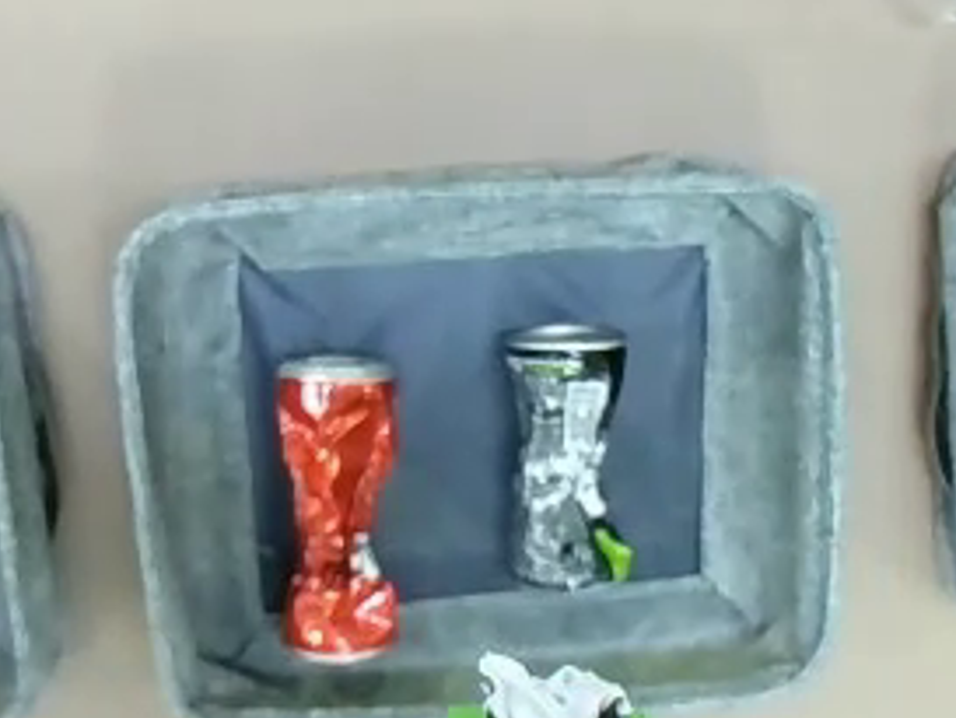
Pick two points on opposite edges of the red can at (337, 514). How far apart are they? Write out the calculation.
True size ≈ 12.7 cm
Edge pixels: (337, 359), (337, 660)
Apparent size = 660 − 359 = 301 px
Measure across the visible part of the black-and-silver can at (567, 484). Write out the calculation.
True size ≈ 11.3 cm
Edge pixels: (565, 323), (569, 586)
Apparent size = √((569 − 565)² + (586 − 323)²) = 263 px
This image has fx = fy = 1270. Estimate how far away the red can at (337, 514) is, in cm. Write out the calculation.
Distance = focal length × true size ÷ apparent size = 1270 × 12.7 ÷ 301 = 53.6 cm
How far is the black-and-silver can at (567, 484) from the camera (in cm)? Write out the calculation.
Distance = focal length × true size ÷ apparent size = 1270 × 11.3 ÷ 263 = 54.6 cm
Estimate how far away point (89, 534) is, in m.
0.567
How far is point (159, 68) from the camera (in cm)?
52.5
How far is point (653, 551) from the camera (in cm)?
58.8
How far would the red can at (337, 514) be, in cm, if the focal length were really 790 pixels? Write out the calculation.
Distance = focal length × true size ÷ apparent size = 790 × 12.7 ÷ 301 = 33.3 cm
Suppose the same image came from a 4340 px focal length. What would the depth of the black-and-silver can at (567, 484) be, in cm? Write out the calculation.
Distance = focal length × true size ÷ apparent size = 4340 × 11.3 ÷ 263 = 186.5 cm
